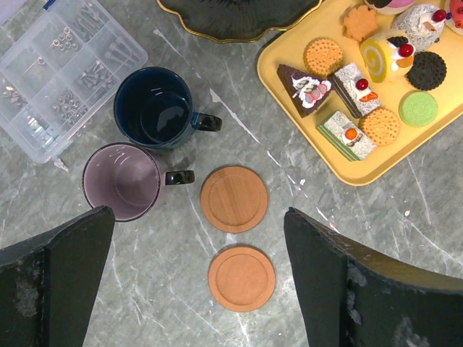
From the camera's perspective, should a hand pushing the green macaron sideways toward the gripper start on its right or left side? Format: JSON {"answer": "right"}
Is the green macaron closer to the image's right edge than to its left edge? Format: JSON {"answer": "yes"}
